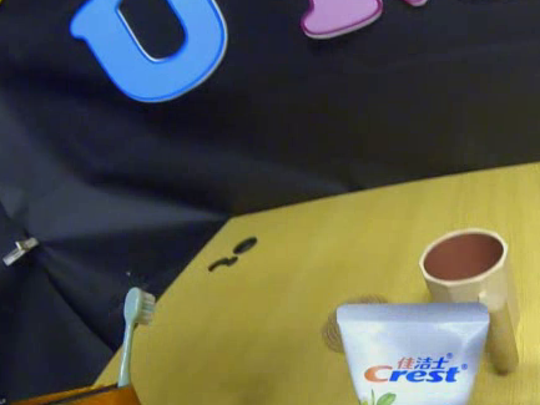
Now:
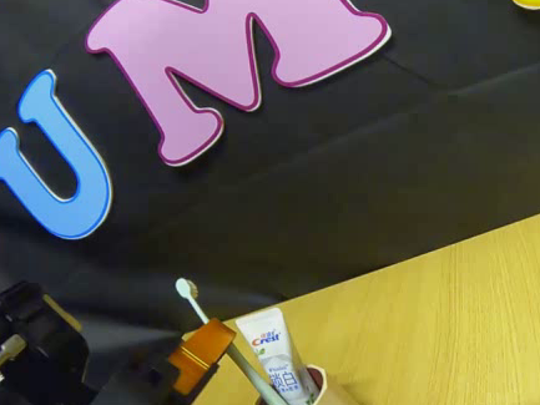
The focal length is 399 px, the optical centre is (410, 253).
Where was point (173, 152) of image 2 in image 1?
[318, 25]
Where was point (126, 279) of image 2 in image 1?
[188, 153]
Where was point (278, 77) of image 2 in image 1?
out of view
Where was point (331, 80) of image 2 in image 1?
out of view
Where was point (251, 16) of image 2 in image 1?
out of view
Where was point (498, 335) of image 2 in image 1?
out of view
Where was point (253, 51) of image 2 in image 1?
out of view
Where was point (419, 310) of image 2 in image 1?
[522, 209]
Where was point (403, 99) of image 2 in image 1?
out of view
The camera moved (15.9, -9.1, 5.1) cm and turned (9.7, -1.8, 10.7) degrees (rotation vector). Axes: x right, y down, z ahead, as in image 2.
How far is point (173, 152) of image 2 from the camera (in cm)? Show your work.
Same point in image 1: (318, 25)
Lens distortion: too large to triangulate
Estimated depth ≈ 48.9 cm
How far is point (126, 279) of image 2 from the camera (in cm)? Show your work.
Same point in image 1: (188, 153)
Lens distortion: too large to triangulate
Estimated depth ≈ 66.4 cm
